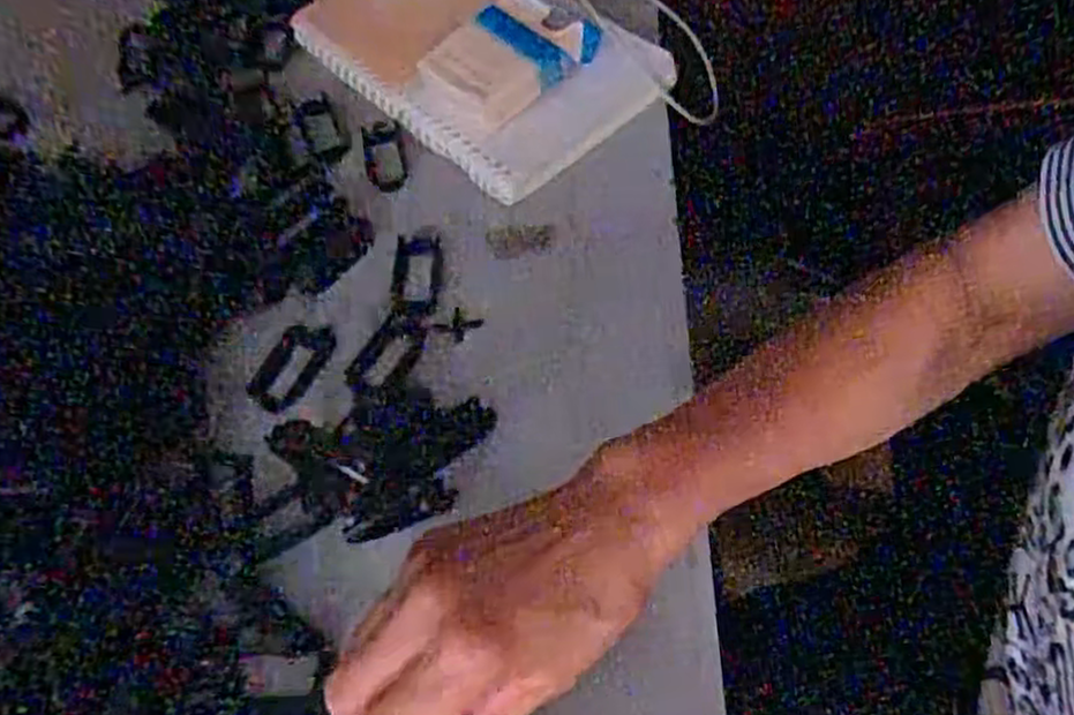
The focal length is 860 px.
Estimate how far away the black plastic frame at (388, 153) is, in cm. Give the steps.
Edge pixels: (377, 122), (391, 193)
Physical span ≈ 4.2 cm
Apparent span = √((391 - 377)² + (193 - 122)²) = 72 px
Depth = focal length · physical span / apparent span = 860 · 4.2 / 72 = 50.2 cm
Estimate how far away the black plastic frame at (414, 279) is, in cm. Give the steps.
Edge pixels: (422, 233), (414, 315)
Physical span ≈ 4.3 cm
Apparent span = √((422 - 414)² + (315 - 233)²) = 82 px
Depth = focal length · physical span / apparent span = 860 · 4.3 / 82 = 45.1 cm
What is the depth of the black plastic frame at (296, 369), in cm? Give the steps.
Edge pixels: (325, 325), (264, 411)
Physical span ≈ 5.2 cm
Apparent span = √((325 - 264)² + (411 - 325)²) = 105 px
Depth = focal length · physical span / apparent span = 860 · 5.2 / 105 = 42.6 cm
